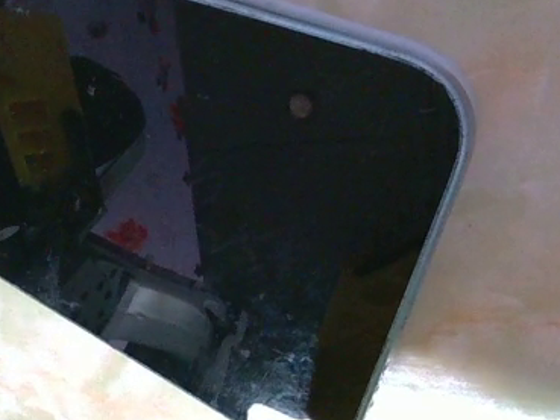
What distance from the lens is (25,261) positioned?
5.66 inches

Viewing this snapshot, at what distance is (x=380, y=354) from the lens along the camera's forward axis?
11.1 centimetres

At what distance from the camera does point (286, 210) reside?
11.2cm

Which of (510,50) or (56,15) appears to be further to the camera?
(56,15)

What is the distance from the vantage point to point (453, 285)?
105 mm

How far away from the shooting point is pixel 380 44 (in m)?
0.10

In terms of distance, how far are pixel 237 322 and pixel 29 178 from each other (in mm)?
61

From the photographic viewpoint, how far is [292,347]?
118 mm

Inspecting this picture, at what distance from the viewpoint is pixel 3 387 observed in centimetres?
16.2

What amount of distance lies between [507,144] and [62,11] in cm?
9.2

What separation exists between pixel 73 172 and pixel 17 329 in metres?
0.05

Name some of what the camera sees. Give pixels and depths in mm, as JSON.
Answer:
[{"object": "phone", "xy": [135, 164], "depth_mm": 124}]

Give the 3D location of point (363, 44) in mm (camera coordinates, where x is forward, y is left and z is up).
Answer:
(101, -14, 28)

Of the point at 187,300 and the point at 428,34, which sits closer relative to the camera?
the point at 428,34

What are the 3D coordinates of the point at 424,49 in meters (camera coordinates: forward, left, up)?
(0.099, -0.023, 0.026)

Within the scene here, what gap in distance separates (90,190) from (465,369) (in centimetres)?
8.6

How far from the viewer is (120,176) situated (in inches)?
4.96
